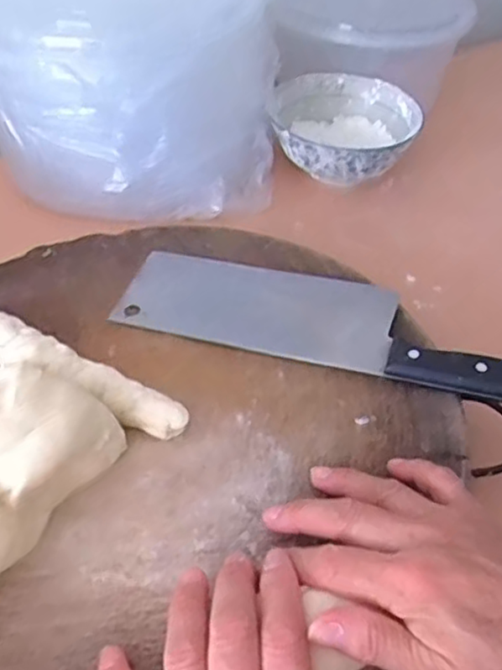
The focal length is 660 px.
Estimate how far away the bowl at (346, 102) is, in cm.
64.2
